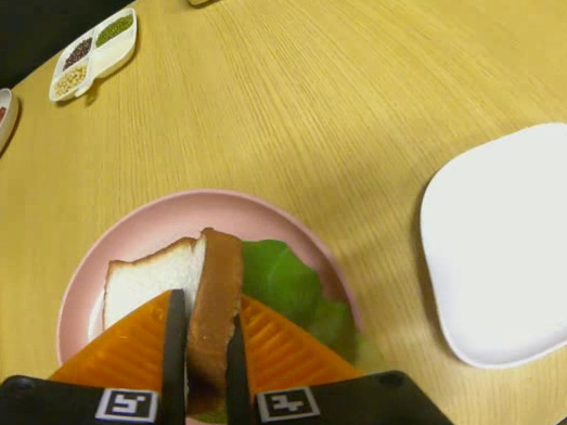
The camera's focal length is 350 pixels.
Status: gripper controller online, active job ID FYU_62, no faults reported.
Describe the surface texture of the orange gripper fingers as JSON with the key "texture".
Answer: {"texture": "ridged"}
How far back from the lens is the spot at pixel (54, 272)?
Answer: 26.6 centimetres
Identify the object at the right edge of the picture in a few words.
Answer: An empty white plate
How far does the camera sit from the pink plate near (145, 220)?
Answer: 22.4 centimetres
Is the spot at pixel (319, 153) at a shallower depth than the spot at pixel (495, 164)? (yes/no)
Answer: no
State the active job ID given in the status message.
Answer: FYU_62
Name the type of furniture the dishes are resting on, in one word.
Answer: Table
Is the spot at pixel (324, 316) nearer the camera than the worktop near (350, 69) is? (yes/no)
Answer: yes
